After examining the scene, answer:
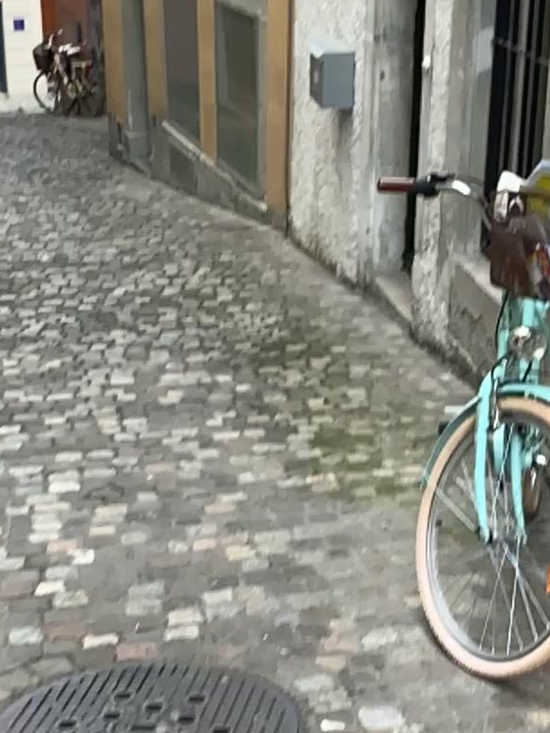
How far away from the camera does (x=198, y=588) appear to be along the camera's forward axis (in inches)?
158

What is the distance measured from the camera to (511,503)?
14.1ft

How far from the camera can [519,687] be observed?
132 inches

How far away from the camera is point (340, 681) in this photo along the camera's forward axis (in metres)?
3.46

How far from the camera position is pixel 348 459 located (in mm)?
4872
